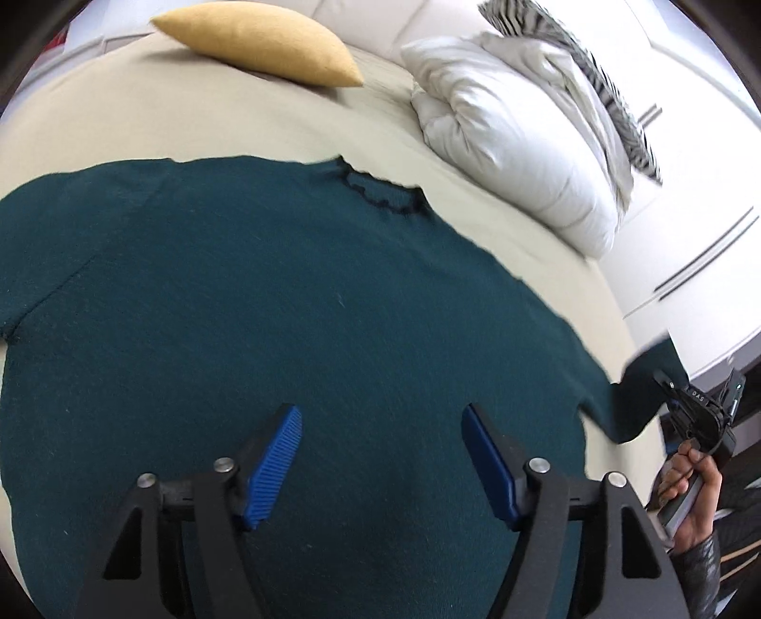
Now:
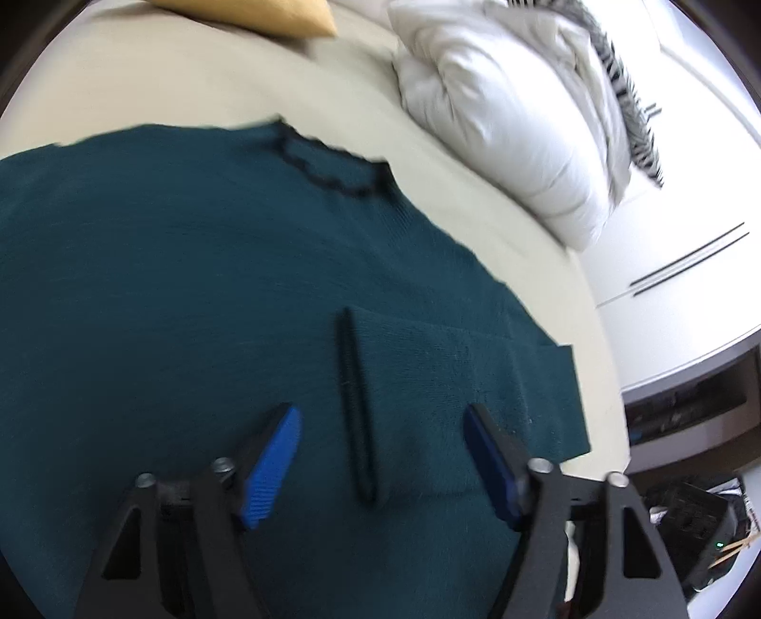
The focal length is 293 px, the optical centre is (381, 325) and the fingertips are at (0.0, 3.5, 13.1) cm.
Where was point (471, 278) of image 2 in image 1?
[492, 273]
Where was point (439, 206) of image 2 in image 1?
[464, 220]
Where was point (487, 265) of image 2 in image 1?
[505, 264]
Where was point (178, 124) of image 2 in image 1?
[265, 157]
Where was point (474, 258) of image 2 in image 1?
[493, 257]
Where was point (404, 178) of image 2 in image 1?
[434, 200]
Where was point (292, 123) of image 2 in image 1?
[348, 160]
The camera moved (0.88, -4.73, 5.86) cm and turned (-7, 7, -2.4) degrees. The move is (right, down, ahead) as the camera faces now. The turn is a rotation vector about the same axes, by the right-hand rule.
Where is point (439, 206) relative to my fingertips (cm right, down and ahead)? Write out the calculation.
Same point in image 1: (464, 220)
Lens distortion: small
With the camera's turn undone = (464, 220) rotated by (7, -7, 2.4) degrees = (435, 184)
Parallax in y = 184 − 206 = -22 px
Pixels from centre = 184 − 325 = -141 px
Depth = (focal length × move down − pixels from centre × move ahead) / parallax = (293 × (-4.73) − (-141) × 5.86) / (-22) = (-1385.89 − (-826.26)) / (-22) = -559.63 / (-22) = 25.4 cm
Right of the camera ≈ 5.4 cm
Down from the camera ≈ -11.1 cm
Offset = (right, down, depth) − fingertips = (5.4, -11.1, 25.4) − (0.0, 3.5, 13.1) = (5.4, -14.6, 12.3) cm
Would closing now pinch that exact spot? no
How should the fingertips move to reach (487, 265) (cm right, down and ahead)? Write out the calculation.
Same point in image 1: (505, 264)
Lens distortion: small
With the camera's turn undone = (505, 264) rotated by (7, -7, 2.4) degrees = (471, 234)
Parallax in y = 234 − 265 = -31 px
Pixels from centre = 234 − 325 = -91 px
Depth = (focal length × move down − pixels from centre × move ahead) / parallax = (293 × (-4.73) − (-91) × 5.86) / (-31) = (-1385.89 − (-533.26)) / (-31) = -852.63 / (-31) = 27.5 cm
Right of the camera ≈ 10.6 cm
Down from the camera ≈ -6.0 cm
Offset = (right, down, depth) − fingertips = (10.6, -6.0, 27.5) − (0.0, 3.5, 13.1) = (10.6, -9.5, 14.4) cm
Would closing now pinch that exact spot? no
